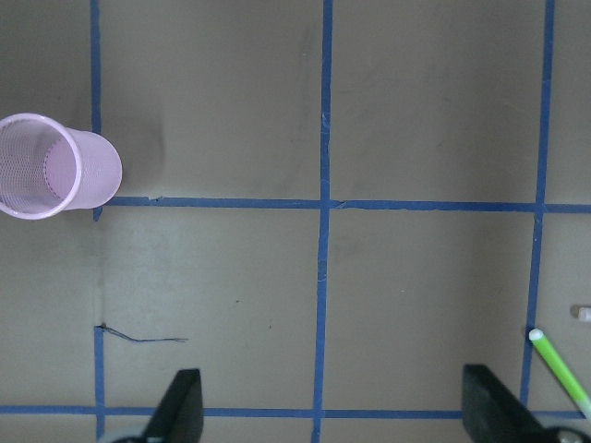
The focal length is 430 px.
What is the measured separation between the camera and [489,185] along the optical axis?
473 mm

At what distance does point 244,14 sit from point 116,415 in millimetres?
465

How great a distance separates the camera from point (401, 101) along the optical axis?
0.46 meters

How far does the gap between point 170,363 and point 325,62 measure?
37.3 cm

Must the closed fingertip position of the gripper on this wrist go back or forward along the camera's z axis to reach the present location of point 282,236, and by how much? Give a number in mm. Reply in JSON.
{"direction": "forward", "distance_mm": 313}

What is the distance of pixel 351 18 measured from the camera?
45.4cm

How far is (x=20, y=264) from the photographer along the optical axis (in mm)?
470

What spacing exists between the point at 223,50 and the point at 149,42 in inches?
3.10

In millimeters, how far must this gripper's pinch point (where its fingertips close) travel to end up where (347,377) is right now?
353

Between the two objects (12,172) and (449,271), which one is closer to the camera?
(12,172)

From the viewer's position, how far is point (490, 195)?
474 mm

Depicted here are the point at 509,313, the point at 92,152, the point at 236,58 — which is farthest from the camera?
the point at 509,313

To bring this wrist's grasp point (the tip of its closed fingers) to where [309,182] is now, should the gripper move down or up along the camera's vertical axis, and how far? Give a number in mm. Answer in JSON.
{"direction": "up", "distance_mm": 100}

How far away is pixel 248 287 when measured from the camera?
47.7 cm

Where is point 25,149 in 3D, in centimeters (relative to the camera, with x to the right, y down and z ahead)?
(-26.0, -6.9, 40.9)

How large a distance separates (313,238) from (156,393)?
25.0 cm

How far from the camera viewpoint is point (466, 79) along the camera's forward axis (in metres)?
0.46

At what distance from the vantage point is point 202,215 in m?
0.47

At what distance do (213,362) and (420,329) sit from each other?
0.24m

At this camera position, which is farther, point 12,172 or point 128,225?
point 128,225

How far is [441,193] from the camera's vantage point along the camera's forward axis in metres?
0.47

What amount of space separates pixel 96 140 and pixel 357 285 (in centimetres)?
31.0

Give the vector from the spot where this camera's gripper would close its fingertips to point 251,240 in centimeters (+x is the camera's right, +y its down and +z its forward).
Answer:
(-6.2, -3.7, 31.2)

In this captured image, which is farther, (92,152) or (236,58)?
(236,58)

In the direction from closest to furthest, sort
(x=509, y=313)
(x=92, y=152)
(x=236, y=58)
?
(x=92, y=152)
(x=236, y=58)
(x=509, y=313)

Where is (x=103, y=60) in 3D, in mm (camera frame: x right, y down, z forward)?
(-204, -170, 452)

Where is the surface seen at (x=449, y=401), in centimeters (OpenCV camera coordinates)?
(17.5, 20.8, 49.4)
